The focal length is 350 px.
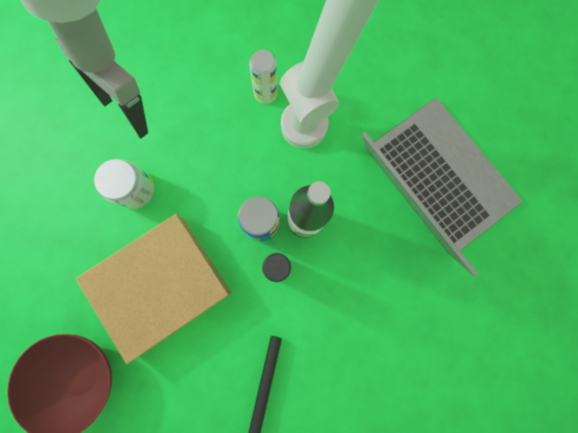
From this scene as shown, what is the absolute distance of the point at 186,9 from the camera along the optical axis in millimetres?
844

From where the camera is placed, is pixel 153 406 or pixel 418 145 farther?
pixel 418 145

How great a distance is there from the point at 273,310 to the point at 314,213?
29.8cm

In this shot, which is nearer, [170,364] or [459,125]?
[170,364]

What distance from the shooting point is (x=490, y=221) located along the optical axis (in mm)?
773

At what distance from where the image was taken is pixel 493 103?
0.826 metres

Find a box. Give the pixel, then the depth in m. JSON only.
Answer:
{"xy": [153, 287], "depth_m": 0.691}

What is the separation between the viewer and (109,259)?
0.697m

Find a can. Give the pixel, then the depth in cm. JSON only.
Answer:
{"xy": [276, 267], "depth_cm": 62.8}

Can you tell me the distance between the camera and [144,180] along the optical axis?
722 mm

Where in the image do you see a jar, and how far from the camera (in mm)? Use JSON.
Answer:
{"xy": [259, 219], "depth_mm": 642}

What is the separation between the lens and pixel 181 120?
0.803 meters

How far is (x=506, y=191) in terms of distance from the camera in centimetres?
78.4

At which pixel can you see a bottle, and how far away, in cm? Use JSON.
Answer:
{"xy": [310, 209], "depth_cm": 53.6}

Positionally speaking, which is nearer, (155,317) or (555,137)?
(155,317)

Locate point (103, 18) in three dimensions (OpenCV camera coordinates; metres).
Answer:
(-0.441, -0.472, 0.835)

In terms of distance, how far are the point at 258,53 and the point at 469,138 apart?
50.6cm

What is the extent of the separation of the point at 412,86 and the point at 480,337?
0.583 m

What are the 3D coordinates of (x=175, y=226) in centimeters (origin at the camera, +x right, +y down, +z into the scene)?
(-23.0, 2.0, 70.9)

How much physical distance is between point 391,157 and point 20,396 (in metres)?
0.889

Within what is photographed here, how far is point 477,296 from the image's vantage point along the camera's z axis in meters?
0.761
